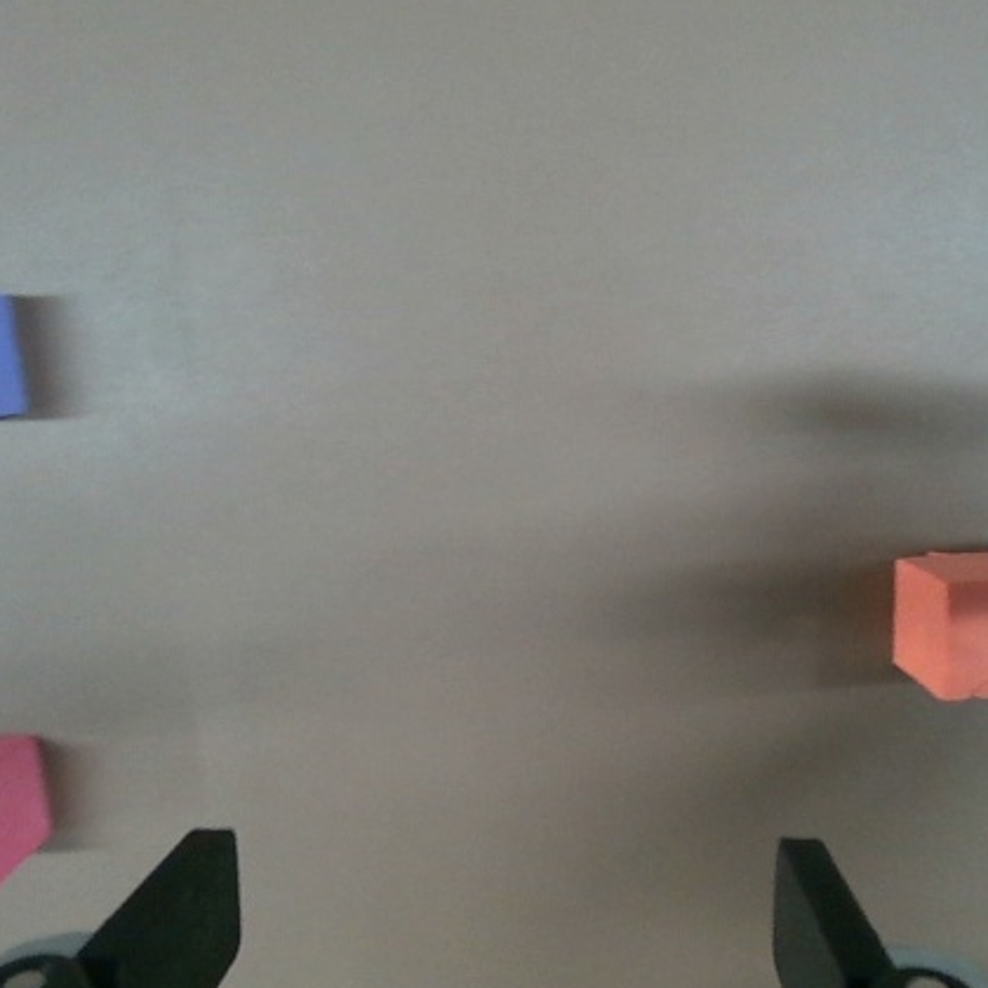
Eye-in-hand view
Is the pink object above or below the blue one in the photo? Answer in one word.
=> Below
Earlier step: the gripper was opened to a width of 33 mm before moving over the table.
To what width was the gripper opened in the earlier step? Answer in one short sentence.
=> The gripper was opened to 33 mm.
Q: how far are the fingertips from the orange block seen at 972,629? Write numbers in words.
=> three hundred thirty-nine millimetres
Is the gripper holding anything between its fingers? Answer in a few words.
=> No, it's empty.
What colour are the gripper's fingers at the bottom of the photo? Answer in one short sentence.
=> The gripper's fingers are black.
